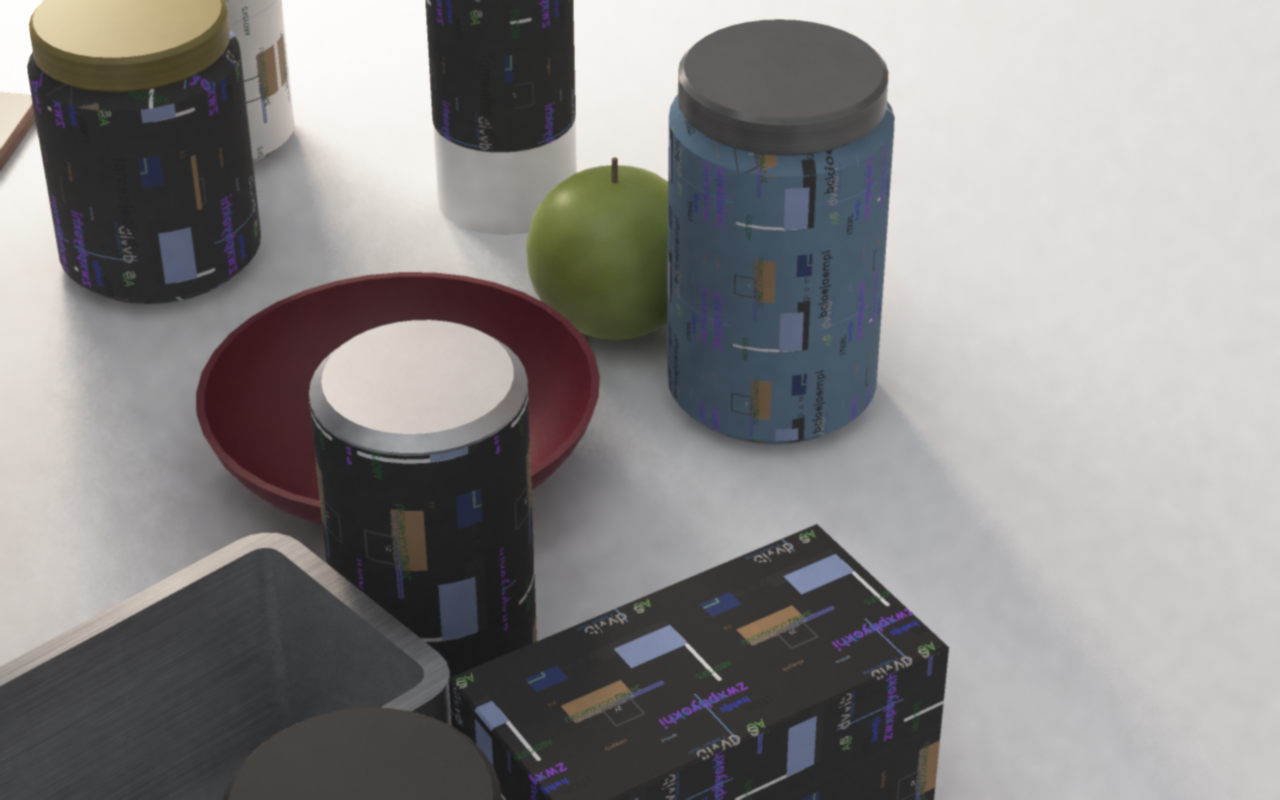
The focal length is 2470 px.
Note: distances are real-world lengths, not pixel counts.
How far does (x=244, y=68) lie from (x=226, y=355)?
183 millimetres

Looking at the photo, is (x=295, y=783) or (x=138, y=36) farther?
(x=138, y=36)

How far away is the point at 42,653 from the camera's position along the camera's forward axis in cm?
71.0

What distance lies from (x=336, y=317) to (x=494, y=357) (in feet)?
0.661

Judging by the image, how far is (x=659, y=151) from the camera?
1.083 metres

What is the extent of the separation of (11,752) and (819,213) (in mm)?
325

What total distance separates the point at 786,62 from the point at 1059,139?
10.46 inches

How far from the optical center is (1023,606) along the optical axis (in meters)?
0.844

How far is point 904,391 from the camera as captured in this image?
0.942m

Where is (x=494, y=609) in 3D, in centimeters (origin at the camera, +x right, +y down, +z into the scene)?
(-4.5, 6.5, 76.9)

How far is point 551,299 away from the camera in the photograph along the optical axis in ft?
3.101

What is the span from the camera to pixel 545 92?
996 millimetres

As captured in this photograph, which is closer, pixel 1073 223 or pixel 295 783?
pixel 295 783

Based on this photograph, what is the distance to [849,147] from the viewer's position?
846 mm

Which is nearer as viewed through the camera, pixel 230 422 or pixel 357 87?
pixel 230 422

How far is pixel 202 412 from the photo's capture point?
0.874 m

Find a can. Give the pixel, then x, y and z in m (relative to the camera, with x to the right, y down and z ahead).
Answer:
(430, 483), at (-0.062, 0.025, 0.728)

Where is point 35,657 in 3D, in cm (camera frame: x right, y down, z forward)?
(-17.4, 7.4, 70.8)
